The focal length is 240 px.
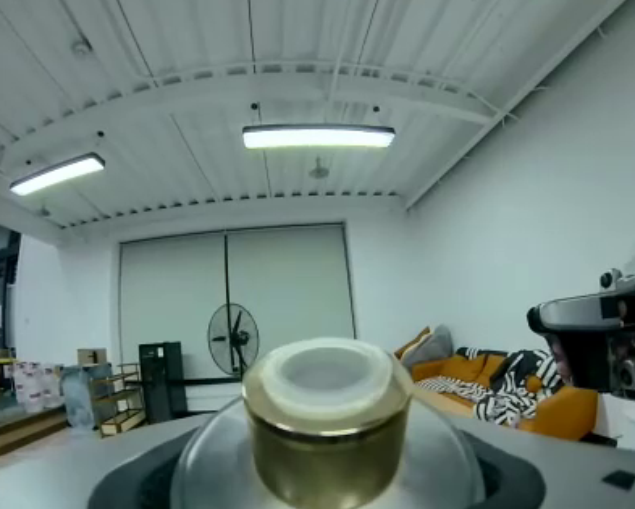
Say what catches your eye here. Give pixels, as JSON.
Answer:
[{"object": "container", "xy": [325, 441]}]

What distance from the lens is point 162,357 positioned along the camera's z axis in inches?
95.07

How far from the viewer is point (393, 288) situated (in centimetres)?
337.2

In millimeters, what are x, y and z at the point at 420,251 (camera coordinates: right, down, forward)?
(1533, -73, 3475)

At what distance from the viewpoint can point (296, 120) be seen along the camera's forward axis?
2.10 m

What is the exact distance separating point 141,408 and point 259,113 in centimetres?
373.1

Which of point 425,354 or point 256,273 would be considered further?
point 256,273

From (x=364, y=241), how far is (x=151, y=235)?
314.7cm

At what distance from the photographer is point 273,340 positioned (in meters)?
3.19

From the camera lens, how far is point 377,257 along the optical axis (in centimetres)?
347.9

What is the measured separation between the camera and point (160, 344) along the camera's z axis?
96.72 inches

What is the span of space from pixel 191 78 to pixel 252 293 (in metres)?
2.59

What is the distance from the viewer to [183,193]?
117.66 inches

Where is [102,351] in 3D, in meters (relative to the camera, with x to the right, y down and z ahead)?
(-3.087, 1.267, 2.652)

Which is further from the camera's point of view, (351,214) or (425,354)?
(351,214)

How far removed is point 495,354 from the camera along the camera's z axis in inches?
76.15

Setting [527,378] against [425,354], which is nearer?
[527,378]

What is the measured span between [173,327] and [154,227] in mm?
1492
